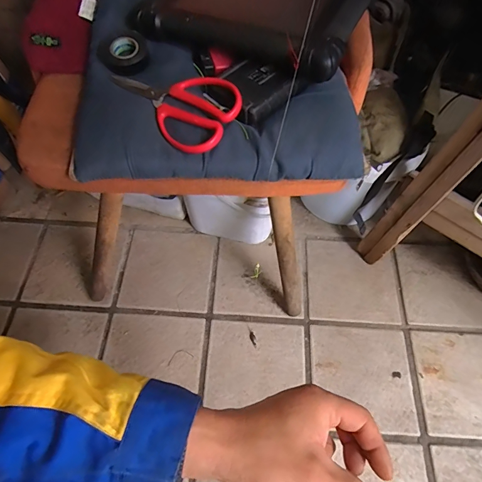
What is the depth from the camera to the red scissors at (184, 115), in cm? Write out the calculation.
Edges: (116, 84), (236, 86)
Real span across the view ≈ 14.9 cm
Apparent span = √((236 − 116)² + (86 − 84)²) = 120 px
Focal length ≈ 360 px
Distance = focal length × real span / apparent span = 360 × 14.9 / 120 = 44.7 cm
